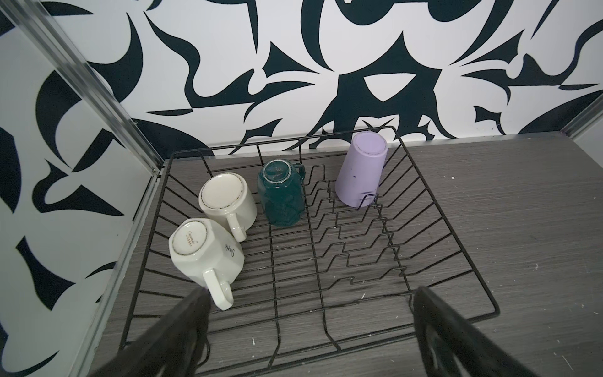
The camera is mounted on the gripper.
Question: If the round cream mug @ x=226, y=201 rolls and bumps the lilac tumbler @ x=360, y=170, does the lilac tumbler @ x=360, y=170 get pushed left or right as the camera sees it?
(1) right
(2) left
Answer: (1)

Question: Suppose the lilac tumbler @ x=360, y=170 slid a tiny bit left within the picture. Would its on-screen distance from the round cream mug @ x=226, y=201 grow?
(1) no
(2) yes
Answer: (1)

